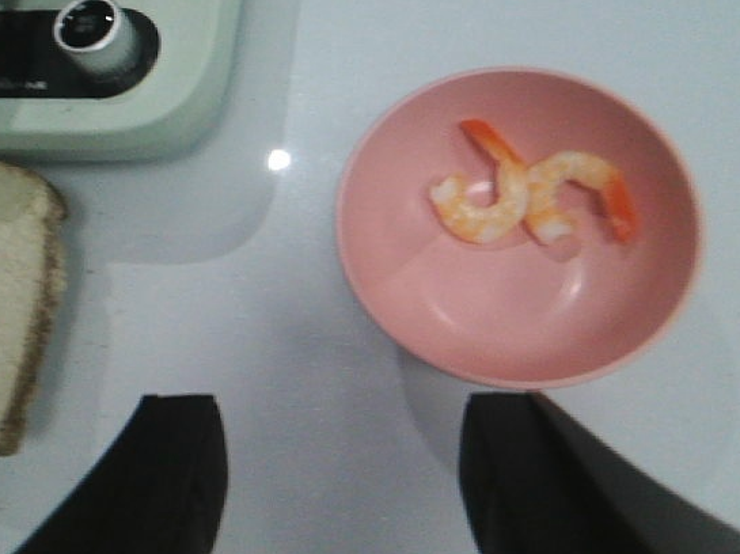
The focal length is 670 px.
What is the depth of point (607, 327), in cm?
26.4
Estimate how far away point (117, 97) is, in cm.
30.3
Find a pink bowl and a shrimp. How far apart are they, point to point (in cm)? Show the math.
Pink bowl: at (513, 312), depth ≈ 28.8 cm
Shrimp: at (474, 224), depth ≈ 29.5 cm
Difference in the image plane ≈ 4.1 cm
Depth difference = 29.5 - 28.8 = 0.7 cm
Distance = √(difference in the image plane² + depth difference²) = √(4.1² + 0.7²) = 4.2 cm
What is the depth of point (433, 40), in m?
0.36
